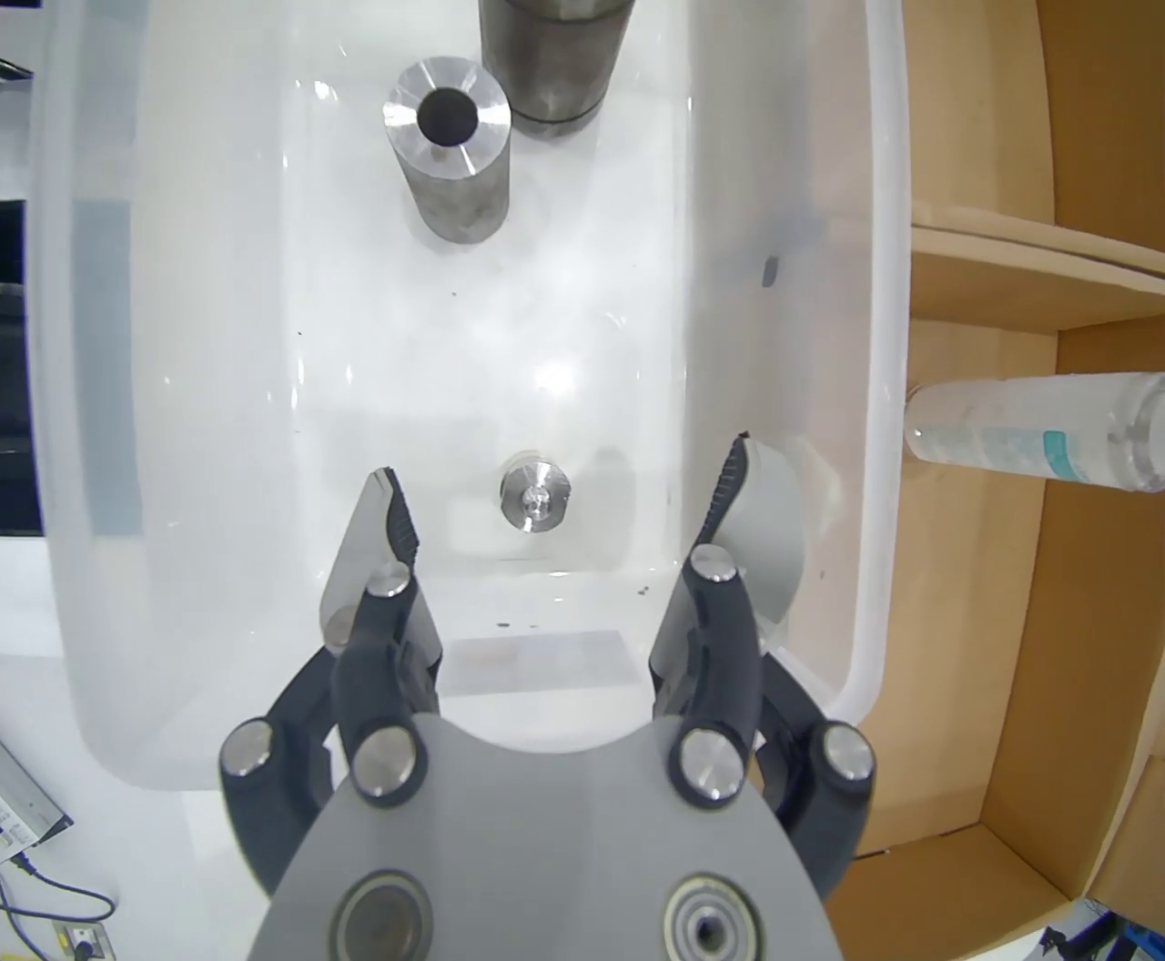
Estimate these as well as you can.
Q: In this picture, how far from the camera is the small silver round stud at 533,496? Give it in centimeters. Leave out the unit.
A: 15.4
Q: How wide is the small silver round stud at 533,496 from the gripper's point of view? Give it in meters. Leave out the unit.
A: 0.025
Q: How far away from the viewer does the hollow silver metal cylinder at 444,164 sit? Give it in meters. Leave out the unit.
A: 0.127
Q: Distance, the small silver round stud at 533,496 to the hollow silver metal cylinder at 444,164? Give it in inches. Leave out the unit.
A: 4.2
